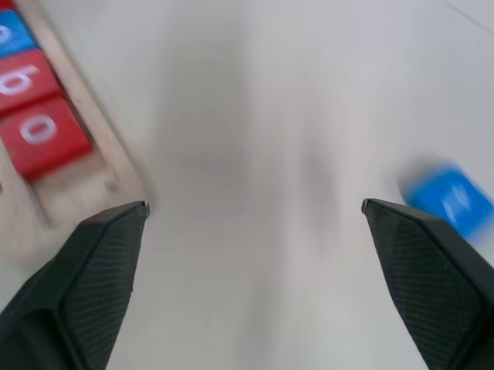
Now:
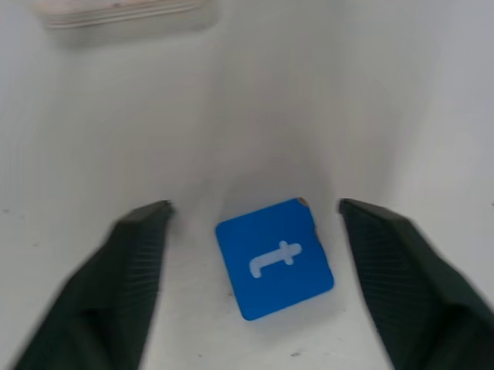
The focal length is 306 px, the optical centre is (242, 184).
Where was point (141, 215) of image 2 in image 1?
on the gripper
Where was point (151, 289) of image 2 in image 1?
on the gripper
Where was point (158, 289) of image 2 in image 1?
on the gripper
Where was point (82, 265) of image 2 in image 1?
on the gripper
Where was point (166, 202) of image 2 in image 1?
on the gripper
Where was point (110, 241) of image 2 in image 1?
on the gripper
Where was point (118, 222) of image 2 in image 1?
on the gripper
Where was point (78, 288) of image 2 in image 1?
on the gripper
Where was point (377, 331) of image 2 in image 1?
on the gripper
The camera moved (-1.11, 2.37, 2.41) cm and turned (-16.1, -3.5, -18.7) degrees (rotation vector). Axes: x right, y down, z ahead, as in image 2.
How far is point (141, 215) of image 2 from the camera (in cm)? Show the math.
In image 1: it moves with the camera, so can't triangulate
Estimated depth ≈ 8.0 cm
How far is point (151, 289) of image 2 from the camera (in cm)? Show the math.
In image 1: it moves with the camera, so can't triangulate
Estimated depth ≈ 7.7 cm
